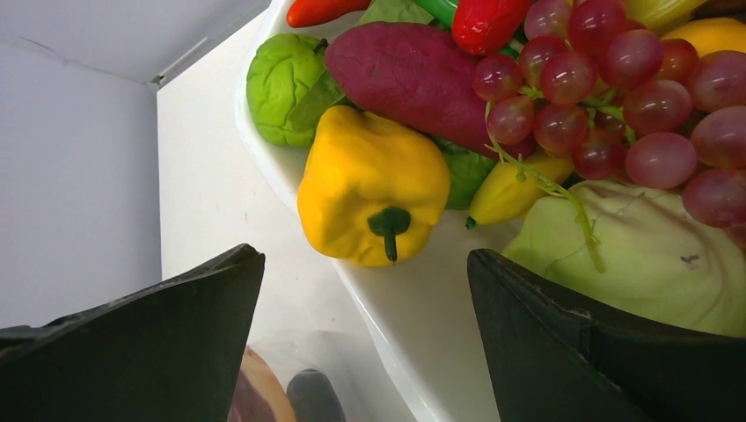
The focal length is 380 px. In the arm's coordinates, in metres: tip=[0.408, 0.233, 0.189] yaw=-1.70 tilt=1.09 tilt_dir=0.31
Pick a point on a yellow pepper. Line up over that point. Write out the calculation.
Yellow pepper: at (374, 188)
Spot straight below the gripper: (402, 253)
Offset right in the picture ≈ -0.008 m
Offset up in the picture ≈ 0.029 m
Picture right, in the arm's axes = (cos(yaw), sin(yaw)) = (cos(-1.70), sin(-1.70)) = (-0.129, -0.992)
Picture up, in the arm's axes = (-sin(yaw), cos(yaw)) = (0.992, -0.129)
Move = offset right × picture right + offset up × picture up = -0.008 × (-0.129, -0.992) + 0.029 × (0.992, -0.129) = (0.030, 0.004) m
Goal = tip + move = (0.408, 0.233) + (0.030, 0.004) = (0.438, 0.237) m
Length of the move = √(0.030² + 0.004²) = 0.030 m
Already lined up (within 0.02 m)? 0.030 ≥ 0.02, so no
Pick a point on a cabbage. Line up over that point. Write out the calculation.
Cabbage: at (672, 280)
Spot straight below the gripper: (402, 253)
Offset right in the picture ≈ 0.095 m
Offset up in the picture ≈ -0.005 m
Picture right, in the arm's axes = (cos(yaw), sin(yaw)) = (cos(-1.70), sin(-1.70)) = (-0.129, -0.992)
Picture up, in the arm's axes = (-sin(yaw), cos(yaw)) = (0.992, -0.129)
Move = offset right × picture right + offset up × picture up = 0.095 × (-0.129, -0.992) + (-0.005) × (0.992, -0.129) = (-0.017, -0.094) m
Goal = tip + move = (0.408, 0.233) + (-0.017, -0.094) = (0.391, 0.139) m
Length of the move = √((-0.017)² + (-0.094)²) = 0.096 m
Already lined up (within 0.02 m)? 0.096 ≥ 0.02, so no
